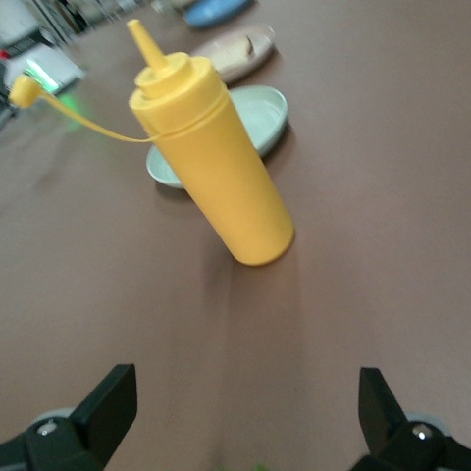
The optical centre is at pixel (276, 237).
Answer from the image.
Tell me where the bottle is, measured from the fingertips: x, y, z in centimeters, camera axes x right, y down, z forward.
(-4.5, -13.9, 6.0)
